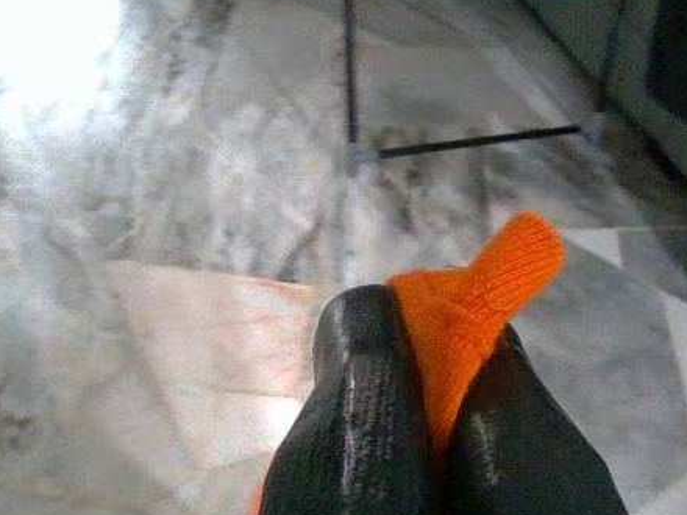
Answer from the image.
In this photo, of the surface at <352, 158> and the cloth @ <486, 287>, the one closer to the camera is the cloth @ <486, 287>.
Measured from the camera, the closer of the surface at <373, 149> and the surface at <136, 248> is the surface at <136, 248>.
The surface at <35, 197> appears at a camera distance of 109.1 cm.
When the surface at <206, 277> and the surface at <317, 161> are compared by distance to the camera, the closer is the surface at <206, 277>.
